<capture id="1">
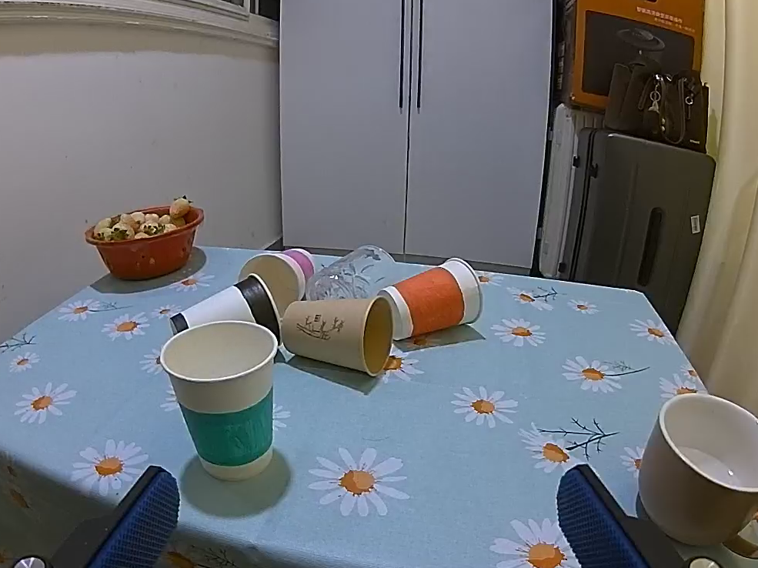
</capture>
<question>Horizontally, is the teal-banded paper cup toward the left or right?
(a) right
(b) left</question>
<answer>(b)</answer>
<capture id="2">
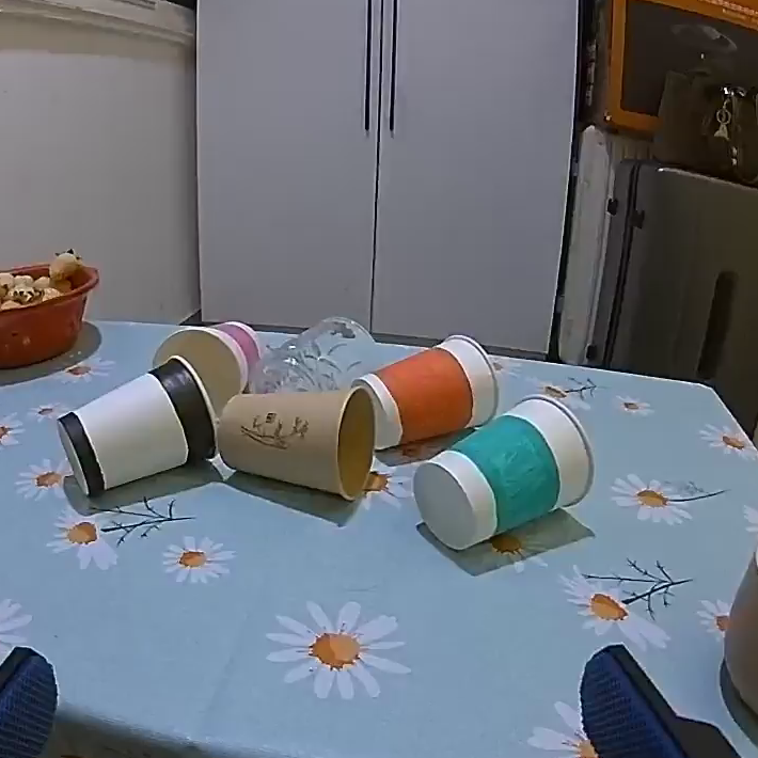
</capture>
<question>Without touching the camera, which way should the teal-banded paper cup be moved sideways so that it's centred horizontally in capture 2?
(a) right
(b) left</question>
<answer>(b)</answer>
